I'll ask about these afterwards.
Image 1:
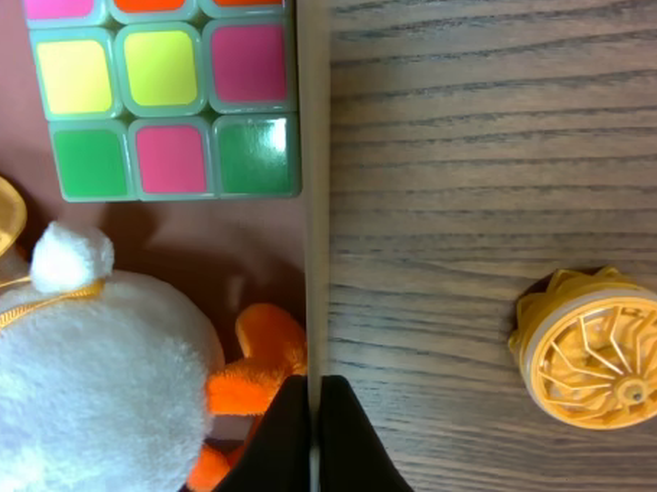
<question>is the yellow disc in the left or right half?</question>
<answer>right</answer>
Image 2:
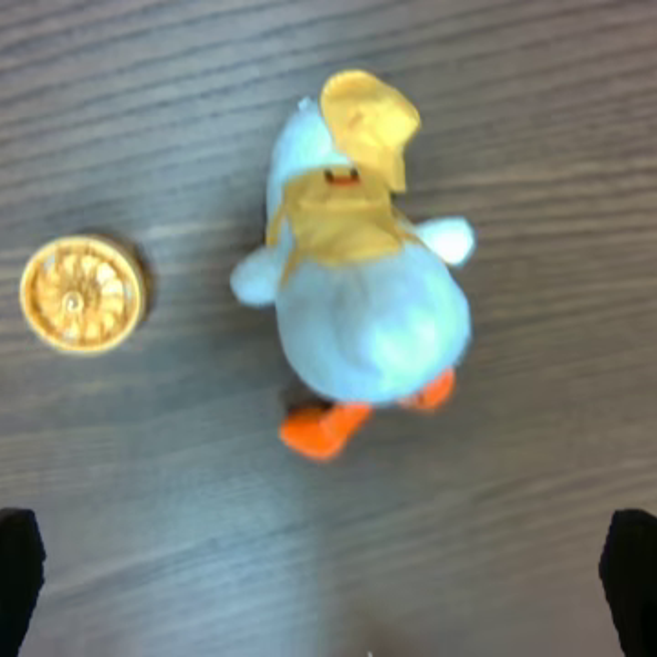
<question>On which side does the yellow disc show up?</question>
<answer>left</answer>
